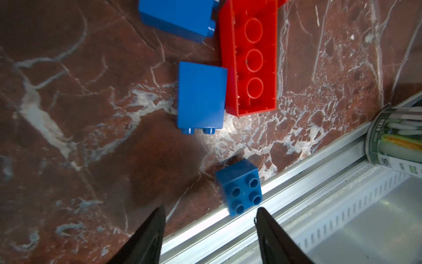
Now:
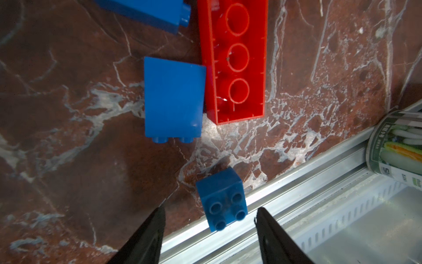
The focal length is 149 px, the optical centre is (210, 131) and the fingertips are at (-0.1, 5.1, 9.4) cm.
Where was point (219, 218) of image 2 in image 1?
[238, 203]
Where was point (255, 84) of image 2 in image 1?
[268, 82]
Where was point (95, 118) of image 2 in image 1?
[133, 114]
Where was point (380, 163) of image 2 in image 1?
[379, 154]
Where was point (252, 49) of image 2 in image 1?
[265, 53]
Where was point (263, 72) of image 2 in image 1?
[274, 72]
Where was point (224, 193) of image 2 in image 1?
[242, 179]
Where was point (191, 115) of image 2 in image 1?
[215, 108]
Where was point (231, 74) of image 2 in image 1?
[248, 74]
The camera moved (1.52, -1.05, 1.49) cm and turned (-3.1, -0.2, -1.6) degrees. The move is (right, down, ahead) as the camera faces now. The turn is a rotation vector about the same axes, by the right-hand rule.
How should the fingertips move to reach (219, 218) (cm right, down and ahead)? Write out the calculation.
In image 1: (238, 203)
Lens distortion: small
With the camera's turn undone = (238, 203) rotated by (3.1, 0.2, 1.6) degrees = (236, 194)
Parallax in y = 194 - 218 = -24 px
Pixels from centre = 194 - 131 = 63 px
Depth = (focal length * move down - pixels from centre * move ahead) / parallax = (149 * (-1.05) - 63 * 1.49) / (-24) = (-156.45 - 93.87) / (-24) = -250.32 / (-24) = 10.4 cm
Right of the camera: about 0.7 cm
Down from the camera: about 5.7 cm
Offset = (right, down, depth) - fingertips = (0.7, 5.7, 10.4) - (-0.1, 5.1, 9.4) = (0.8, 0.6, 1.0) cm
Would closing now pinch that exact spot? maybe
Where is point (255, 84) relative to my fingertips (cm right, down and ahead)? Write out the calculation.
In image 1: (268, 82)
Lens distortion: small
With the camera's turn undone = (268, 82) rotated by (3.1, 0.2, 1.6) degrees = (271, 75)
Parallax in x = 271 - 255 = 16 px
Pixels from centre = 271 - 210 = 61 px
Depth = (focal length * move right - pixels from centre * move ahead) / parallax = (149 * 1.52 - 61 * 1.49) / 16 = (226.48 - 90.89) / 16 = 135.59 / 16 = 8.5 cm
Right of the camera: about 2.6 cm
Down from the camera: about -2.5 cm
Offset = (right, down, depth) - fingertips = (2.6, -2.5, 8.5) - (-0.1, 5.1, 9.4) = (2.7, -7.6, -0.9) cm
Would closing now pinch that exact spot? no
